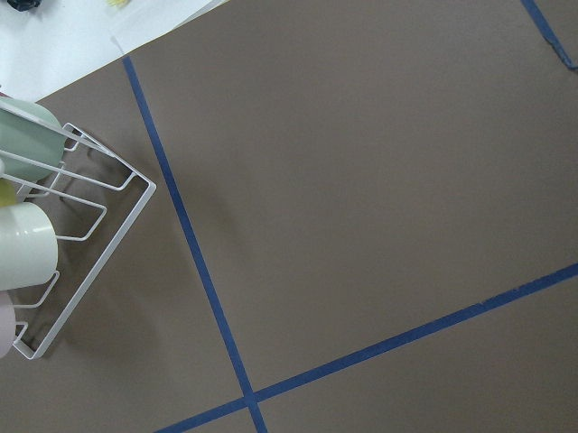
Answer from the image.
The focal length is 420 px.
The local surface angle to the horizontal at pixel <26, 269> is 66 deg.
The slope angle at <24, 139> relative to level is 84 deg.
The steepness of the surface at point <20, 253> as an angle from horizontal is 58 deg.
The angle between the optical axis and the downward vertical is 13 deg.
